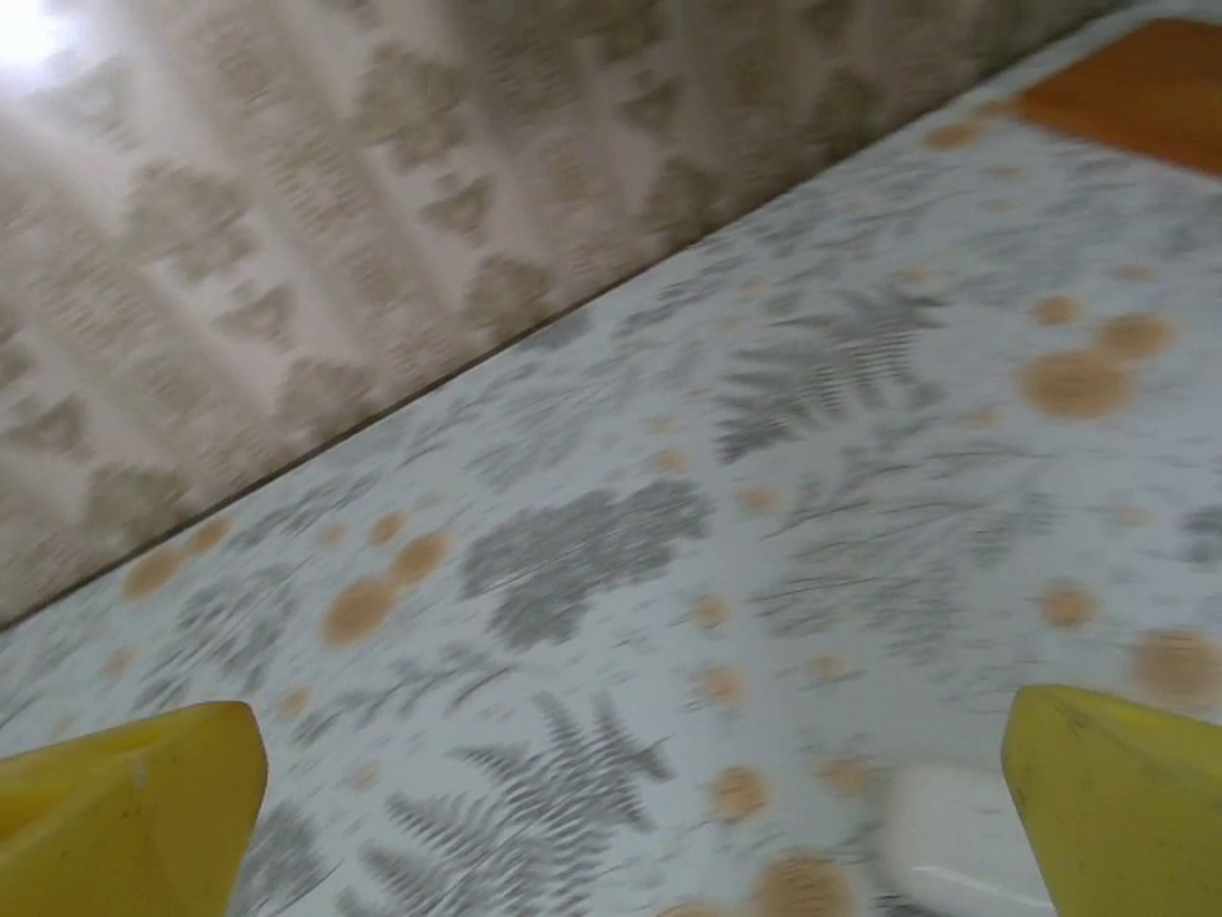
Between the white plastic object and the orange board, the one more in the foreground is the white plastic object.
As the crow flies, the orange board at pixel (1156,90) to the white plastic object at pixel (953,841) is 47.4 centimeters.
